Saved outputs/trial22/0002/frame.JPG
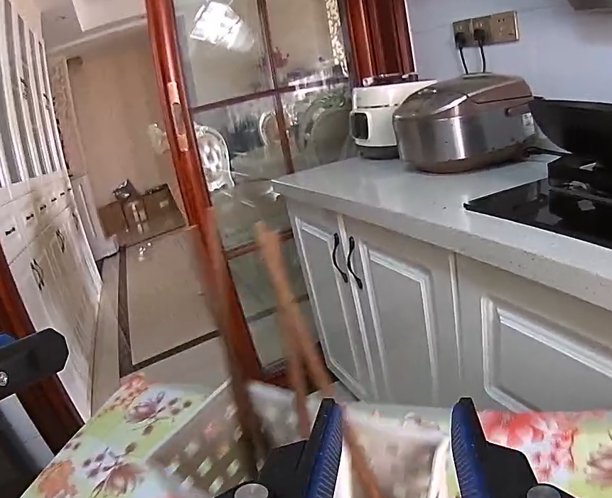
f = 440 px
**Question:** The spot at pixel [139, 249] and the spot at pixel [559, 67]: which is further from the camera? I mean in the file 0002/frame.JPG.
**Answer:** The spot at pixel [139, 249].

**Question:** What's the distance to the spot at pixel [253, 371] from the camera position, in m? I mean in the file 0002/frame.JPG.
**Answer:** 1.57 m.

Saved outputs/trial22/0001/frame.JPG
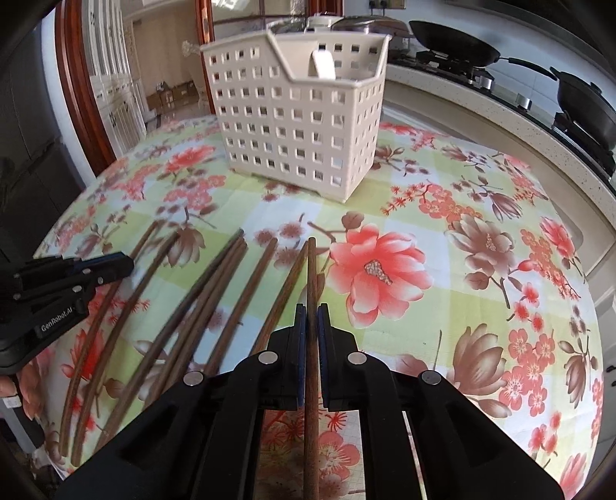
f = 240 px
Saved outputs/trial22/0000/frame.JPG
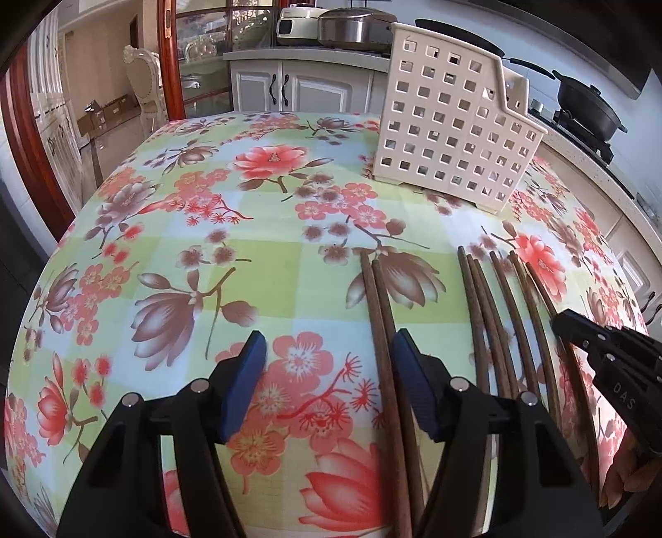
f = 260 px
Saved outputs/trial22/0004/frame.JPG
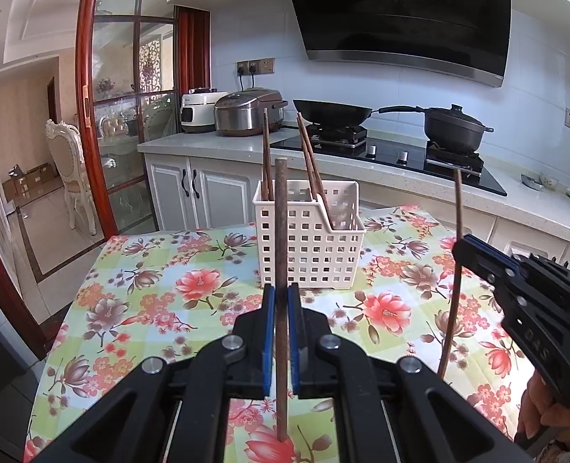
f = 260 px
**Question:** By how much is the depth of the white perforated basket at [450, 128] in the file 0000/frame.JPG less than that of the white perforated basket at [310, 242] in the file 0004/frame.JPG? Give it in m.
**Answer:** 0.18 m.

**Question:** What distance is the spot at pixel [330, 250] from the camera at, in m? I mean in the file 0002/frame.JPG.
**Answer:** 1.14 m.

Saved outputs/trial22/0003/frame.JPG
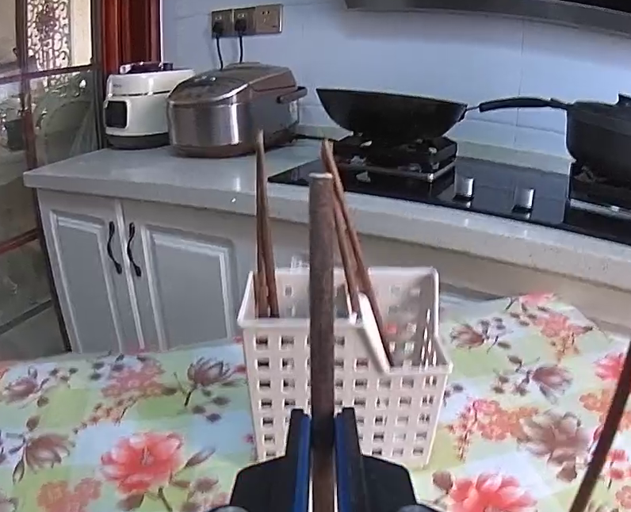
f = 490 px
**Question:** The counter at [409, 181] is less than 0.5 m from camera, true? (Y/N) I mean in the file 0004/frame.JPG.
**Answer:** N.

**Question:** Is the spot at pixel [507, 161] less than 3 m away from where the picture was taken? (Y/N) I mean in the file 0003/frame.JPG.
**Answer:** Y.

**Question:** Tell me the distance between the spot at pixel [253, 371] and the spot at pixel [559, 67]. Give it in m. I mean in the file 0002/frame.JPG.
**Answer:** 1.40 m.

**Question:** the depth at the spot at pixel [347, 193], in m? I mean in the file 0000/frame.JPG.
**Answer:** 0.21 m.

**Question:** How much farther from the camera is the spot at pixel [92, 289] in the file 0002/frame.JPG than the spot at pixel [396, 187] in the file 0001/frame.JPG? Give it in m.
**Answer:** 2.83 m.

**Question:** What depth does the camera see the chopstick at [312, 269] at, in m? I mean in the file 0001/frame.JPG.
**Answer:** 0.16 m.

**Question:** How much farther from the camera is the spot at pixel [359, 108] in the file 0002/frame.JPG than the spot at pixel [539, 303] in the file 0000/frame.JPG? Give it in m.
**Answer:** 1.11 m.

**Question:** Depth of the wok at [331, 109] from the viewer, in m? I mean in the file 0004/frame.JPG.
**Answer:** 0.81 m.

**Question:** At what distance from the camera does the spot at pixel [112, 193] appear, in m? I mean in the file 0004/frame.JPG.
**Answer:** 1.21 m.

